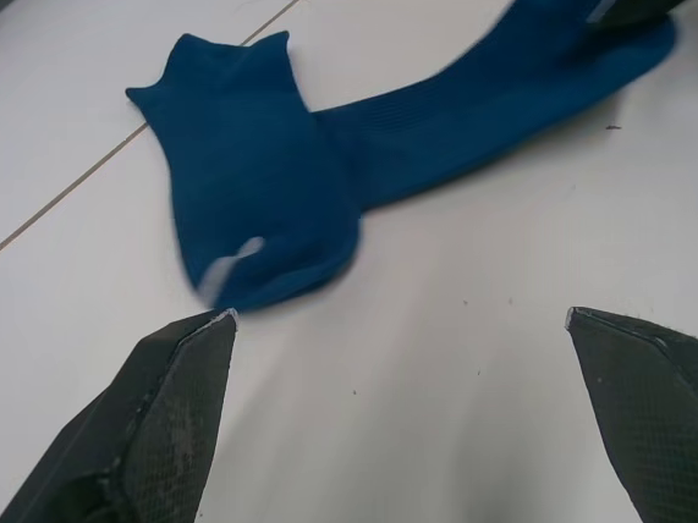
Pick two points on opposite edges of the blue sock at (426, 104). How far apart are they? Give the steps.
Actual size ≈ 22.9 cm
Edges: (173, 188), (672, 23)
Size in the image = √((672 - 173)² + (188 - 23)²) = 526 px
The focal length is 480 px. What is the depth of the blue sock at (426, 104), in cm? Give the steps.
Depth = focal length · actual size / size in the image = 480 · 22.9 / 526 = 20.9 cm
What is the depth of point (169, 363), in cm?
6.9
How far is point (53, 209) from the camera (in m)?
0.23
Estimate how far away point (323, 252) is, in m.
0.19
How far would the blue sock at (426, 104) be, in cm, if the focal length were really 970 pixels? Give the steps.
Depth = focal length · actual size / size in the image = 970 · 22.9 / 526 = 42.2 cm
